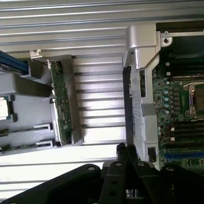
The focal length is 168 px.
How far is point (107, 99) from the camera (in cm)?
38.1
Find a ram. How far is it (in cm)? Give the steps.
Pixel: (61, 104)
Edges: (53, 62), (65, 144)
Size in the image = √((65 - 53)² + (144 - 62)²) = 83 px
Physical size ≈ 15.7 cm
Distance from the camera = focal length · physical size / size in the image = 168 · 15.7 / 83 = 31.8 cm
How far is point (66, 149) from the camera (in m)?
0.38
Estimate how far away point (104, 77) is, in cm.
38.1
